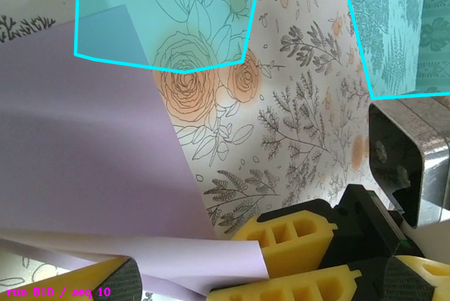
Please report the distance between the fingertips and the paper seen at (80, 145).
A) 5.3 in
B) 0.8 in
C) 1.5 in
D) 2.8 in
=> D
